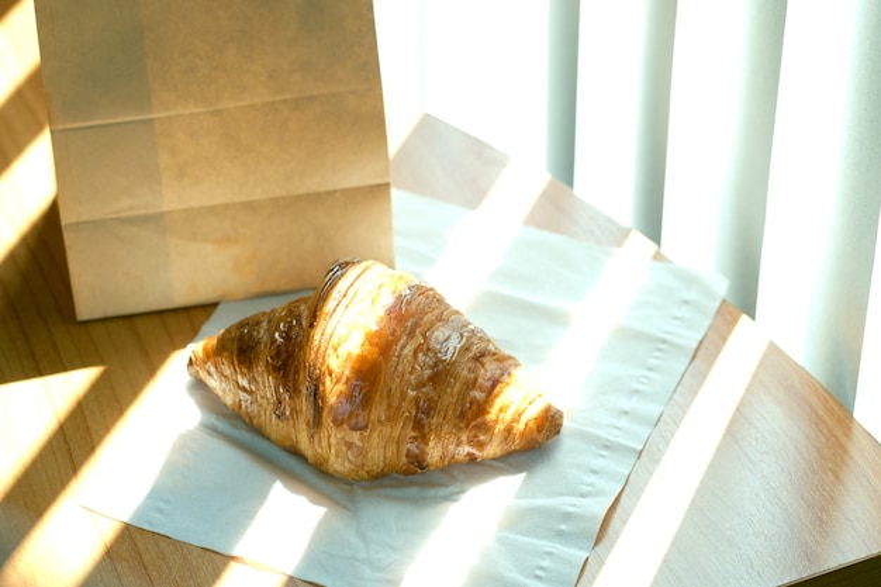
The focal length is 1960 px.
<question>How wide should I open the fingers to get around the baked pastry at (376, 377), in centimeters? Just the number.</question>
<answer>8.6</answer>
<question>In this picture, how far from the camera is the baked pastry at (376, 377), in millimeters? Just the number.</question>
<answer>804</answer>
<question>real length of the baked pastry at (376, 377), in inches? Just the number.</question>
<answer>6.1</answer>
